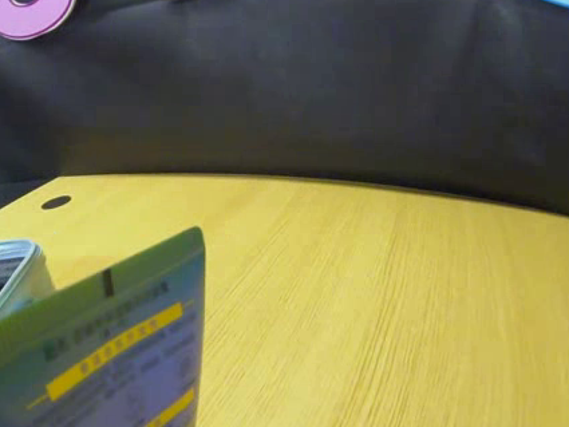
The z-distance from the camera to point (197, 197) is 613 mm.
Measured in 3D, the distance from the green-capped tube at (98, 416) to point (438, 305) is 348 mm.
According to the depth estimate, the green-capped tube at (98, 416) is 57 mm from the camera.
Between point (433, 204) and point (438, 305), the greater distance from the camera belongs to point (433, 204).
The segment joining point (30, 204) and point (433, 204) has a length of 657 mm.
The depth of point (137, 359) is 64 mm.
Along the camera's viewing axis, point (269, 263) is 436 mm out.
